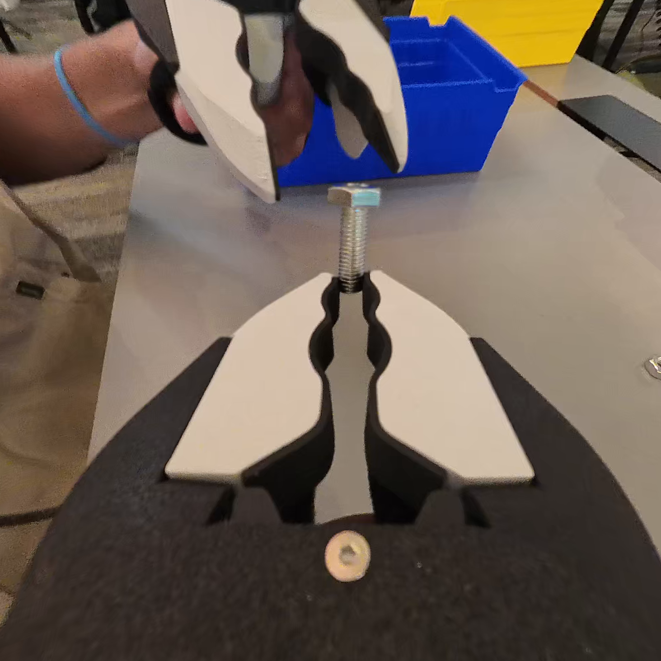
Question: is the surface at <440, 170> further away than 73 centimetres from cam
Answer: Nope

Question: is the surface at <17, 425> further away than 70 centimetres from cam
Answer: Nope

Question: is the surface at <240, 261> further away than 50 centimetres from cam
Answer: Nope

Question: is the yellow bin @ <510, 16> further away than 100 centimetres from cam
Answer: Nope

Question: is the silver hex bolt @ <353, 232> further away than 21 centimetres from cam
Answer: Nope

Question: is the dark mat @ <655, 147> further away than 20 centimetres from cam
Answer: Yep

